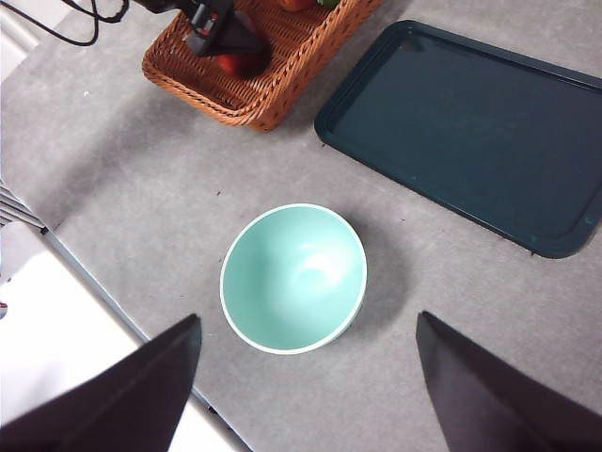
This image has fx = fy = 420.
the dark tray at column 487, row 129 horizontal offset from tool tip:
right 16cm
camera-to-teal bowl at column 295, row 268 distance:
38cm
lens-to-dark tray distance:
38cm
